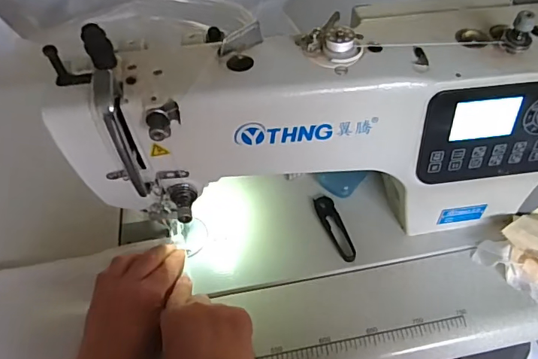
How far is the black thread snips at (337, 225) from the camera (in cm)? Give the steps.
Endpoints: (319, 195), (351, 263)
True span ≈ 9.0 cm
Apparent span = √((351 − 319)² + (263 − 195)²) = 75 px
Focal length ≈ 450 px
Distance = focal length × true span ÷ apparent span = 450 × 9.0 ÷ 75 = 54.0 cm
